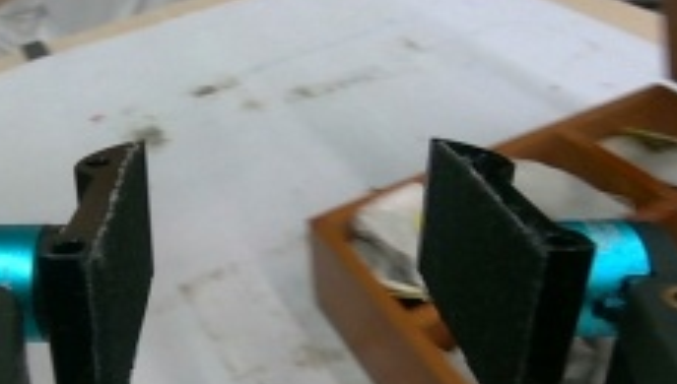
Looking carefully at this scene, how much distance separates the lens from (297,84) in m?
0.462

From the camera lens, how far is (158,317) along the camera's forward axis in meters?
0.292

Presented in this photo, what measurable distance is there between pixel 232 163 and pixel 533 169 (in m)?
0.177

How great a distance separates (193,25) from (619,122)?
0.360 m

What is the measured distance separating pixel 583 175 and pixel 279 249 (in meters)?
0.143

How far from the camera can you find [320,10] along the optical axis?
562 mm

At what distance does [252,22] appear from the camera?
21.60 inches

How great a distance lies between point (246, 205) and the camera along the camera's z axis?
0.357 metres

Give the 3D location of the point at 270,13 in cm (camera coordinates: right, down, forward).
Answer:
(-6.0, -15.4, 56.1)

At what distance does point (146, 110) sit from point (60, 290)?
389mm

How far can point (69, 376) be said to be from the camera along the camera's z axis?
0.076 meters

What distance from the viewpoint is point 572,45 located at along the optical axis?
48.3cm

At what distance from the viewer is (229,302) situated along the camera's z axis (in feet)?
0.984

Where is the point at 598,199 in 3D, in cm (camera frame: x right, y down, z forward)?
(10.0, 0.3, 27.2)

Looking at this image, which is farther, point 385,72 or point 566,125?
point 385,72

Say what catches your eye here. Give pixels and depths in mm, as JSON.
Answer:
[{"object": "box wall", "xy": [394, 361], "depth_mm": 235}]

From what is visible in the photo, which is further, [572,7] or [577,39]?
[572,7]

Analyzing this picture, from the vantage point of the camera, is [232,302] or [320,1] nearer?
[232,302]
